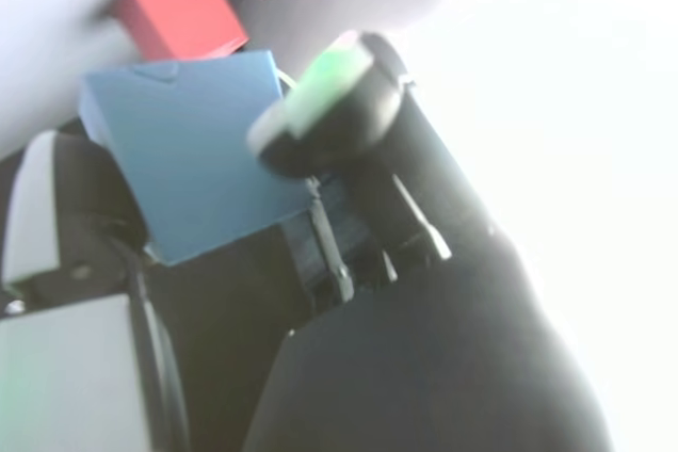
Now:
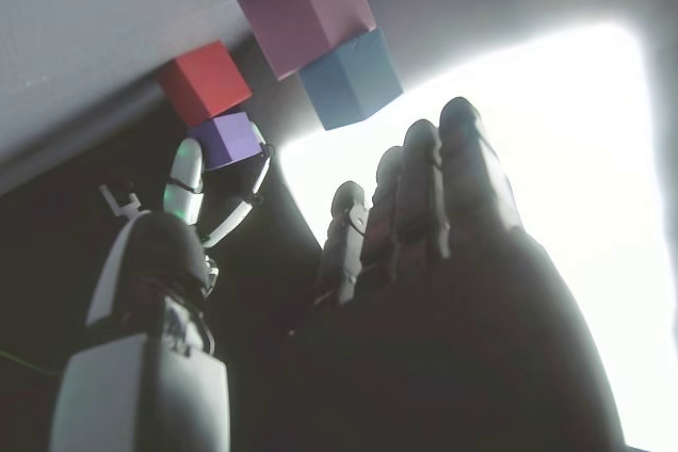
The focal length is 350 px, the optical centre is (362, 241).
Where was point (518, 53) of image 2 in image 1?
out of view
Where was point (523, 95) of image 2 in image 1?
[660, 31]
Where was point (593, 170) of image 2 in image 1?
out of view
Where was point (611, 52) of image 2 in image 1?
out of view
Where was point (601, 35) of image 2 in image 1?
out of view
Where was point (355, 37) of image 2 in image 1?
out of view
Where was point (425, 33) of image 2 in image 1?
out of view
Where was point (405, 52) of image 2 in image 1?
out of view
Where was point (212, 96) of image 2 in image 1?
[181, 35]
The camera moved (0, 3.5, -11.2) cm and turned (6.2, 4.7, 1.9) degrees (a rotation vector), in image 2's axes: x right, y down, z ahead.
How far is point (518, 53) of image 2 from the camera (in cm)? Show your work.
Same point in image 1: out of view, so can't triangulate
Depth: about 32.1 cm
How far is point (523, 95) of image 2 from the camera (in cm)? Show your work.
Same point in image 1: (660, 31)
Lens distortion: too large to triangulate
Depth: about 34.5 cm
